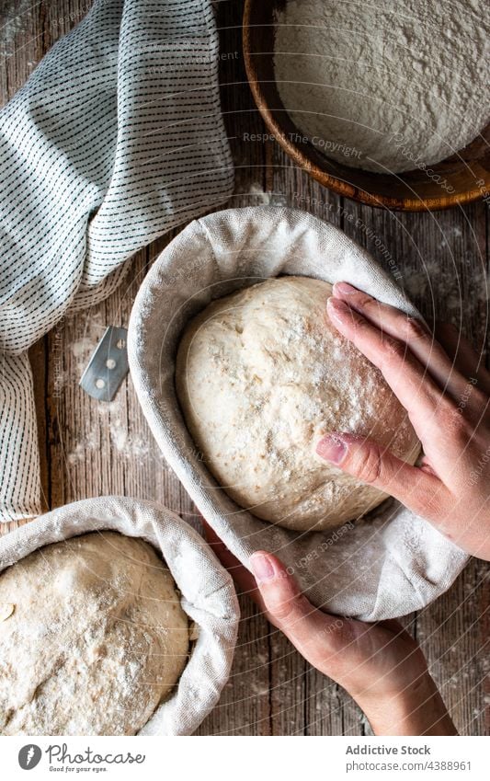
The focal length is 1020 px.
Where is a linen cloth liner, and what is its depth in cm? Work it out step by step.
Location: (158, 320)
Endpoints: (195, 221), (375, 618)
Apparent size = sqrt((375 - 195)^2 + (618 - 221)^2) = 436 px
Physical size ≈ 24.7 cm
Distance from the camera = focal length * physical size / apparent size = 1020 * 24.7 / 436 = 57.8 cm
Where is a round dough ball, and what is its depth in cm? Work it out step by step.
Location: (284, 402)
Endpoints: (229, 295), (343, 522)
Apparent size = sqrt((343 - 229)^2 + (522 - 295)^2) = 254 px
Physical size ≈ 14.2 cm
Distance from the camera = focal length * physical size / apparent size = 1020 * 14.2 / 254 = 57.0 cm
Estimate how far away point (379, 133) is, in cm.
59.4
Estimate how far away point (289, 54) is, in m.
0.589
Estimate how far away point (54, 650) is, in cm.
57.1
